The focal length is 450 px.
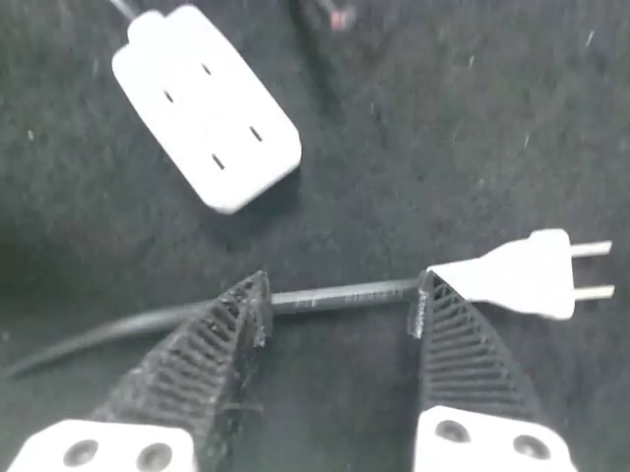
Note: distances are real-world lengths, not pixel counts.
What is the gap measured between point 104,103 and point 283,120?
0.056 meters

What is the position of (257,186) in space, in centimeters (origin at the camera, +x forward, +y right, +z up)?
(11.9, -1.4, 1.1)

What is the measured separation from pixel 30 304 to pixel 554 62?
0.173 meters

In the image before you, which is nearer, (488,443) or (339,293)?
(488,443)

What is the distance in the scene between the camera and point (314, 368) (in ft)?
0.438

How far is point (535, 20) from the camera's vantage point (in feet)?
0.442

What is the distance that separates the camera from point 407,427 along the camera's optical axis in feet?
0.439

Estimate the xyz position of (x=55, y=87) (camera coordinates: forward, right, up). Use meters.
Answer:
(0.133, -0.075, 0.042)

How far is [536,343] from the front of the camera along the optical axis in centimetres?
13.4

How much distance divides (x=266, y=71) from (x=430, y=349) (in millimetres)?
91

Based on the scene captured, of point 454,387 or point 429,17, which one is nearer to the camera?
point 454,387

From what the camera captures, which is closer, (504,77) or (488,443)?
(488,443)

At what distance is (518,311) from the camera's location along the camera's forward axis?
12.5 cm

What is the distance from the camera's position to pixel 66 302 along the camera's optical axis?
0.438 feet

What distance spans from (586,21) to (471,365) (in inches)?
4.42

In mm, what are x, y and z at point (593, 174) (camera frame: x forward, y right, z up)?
(135, 85, 16)

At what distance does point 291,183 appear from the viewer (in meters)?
0.134

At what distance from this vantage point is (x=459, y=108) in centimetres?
13.4

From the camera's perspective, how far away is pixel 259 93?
118mm

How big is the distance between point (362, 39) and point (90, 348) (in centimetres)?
12.3

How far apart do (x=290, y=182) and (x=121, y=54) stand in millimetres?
56
